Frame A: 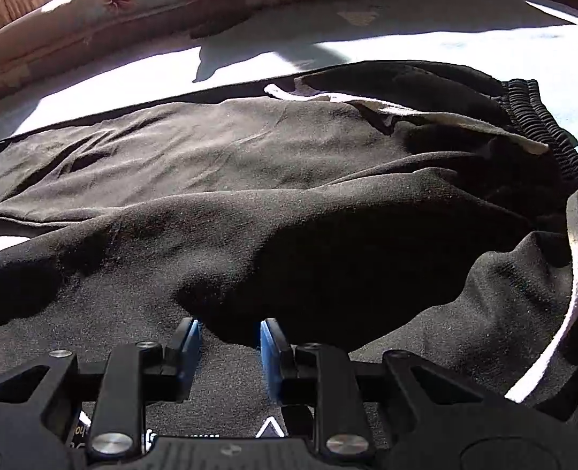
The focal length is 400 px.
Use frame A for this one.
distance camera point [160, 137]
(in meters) Around 0.381 metres.
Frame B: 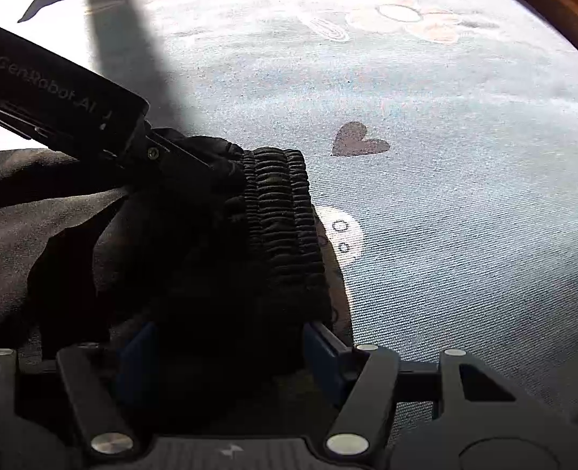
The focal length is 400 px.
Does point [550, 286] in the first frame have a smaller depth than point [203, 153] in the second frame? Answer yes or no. Yes.
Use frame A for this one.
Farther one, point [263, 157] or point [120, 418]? Point [263, 157].
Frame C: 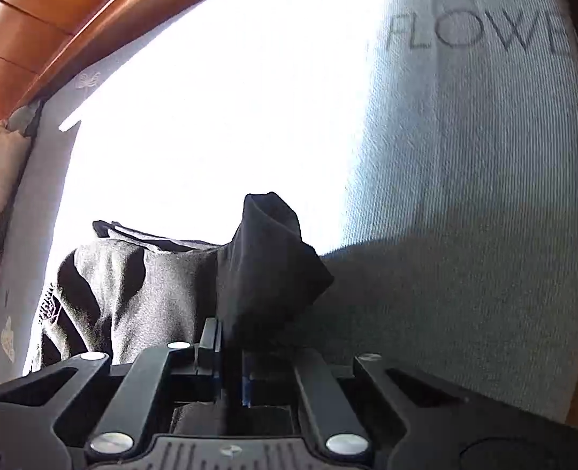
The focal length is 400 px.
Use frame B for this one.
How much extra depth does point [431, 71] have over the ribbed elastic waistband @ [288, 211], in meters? Around 0.142 metres.
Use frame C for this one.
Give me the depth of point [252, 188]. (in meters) Around 0.217 metres.
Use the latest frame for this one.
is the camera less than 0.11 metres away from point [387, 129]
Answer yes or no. No.
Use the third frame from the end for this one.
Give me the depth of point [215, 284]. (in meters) Around 0.192 metres.
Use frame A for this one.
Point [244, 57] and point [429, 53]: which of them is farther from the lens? Point [244, 57].
